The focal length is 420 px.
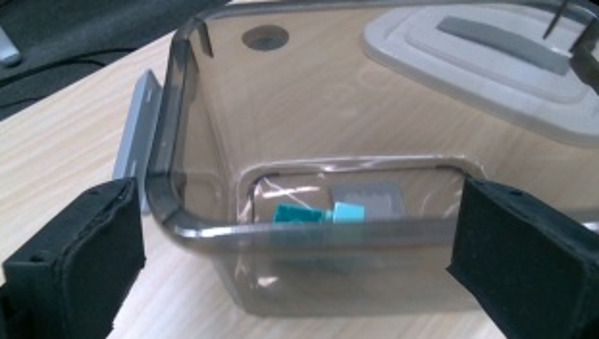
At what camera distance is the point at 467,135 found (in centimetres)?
33.6

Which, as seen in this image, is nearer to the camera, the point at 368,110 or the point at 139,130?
the point at 139,130

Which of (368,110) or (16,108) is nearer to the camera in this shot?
(368,110)

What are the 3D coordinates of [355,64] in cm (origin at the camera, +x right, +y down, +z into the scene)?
(3.6, -6.9, 28.0)

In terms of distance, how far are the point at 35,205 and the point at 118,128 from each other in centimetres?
9.6

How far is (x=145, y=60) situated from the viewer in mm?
429

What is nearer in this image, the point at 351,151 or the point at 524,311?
the point at 524,311

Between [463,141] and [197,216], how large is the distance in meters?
0.253

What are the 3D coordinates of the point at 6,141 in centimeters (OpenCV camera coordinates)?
(-26.3, -2.5, 35.3)

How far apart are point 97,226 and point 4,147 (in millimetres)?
357

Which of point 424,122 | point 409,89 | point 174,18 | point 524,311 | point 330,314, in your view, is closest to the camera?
point 524,311

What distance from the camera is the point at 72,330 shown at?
0.206 feet

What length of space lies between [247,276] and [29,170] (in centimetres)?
24.6

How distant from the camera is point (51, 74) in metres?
1.409

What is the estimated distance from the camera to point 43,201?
1.025ft

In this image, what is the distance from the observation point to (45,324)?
0.203 feet

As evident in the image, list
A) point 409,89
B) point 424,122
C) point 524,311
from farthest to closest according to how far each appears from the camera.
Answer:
point 424,122
point 409,89
point 524,311

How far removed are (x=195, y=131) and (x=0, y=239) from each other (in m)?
0.192

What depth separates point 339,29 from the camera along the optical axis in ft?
0.857

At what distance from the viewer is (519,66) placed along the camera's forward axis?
0.283 meters

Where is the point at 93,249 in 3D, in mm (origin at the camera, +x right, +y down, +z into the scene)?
(-36, 14, 70)

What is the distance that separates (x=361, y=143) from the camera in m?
0.335

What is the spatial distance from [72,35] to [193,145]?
1658mm
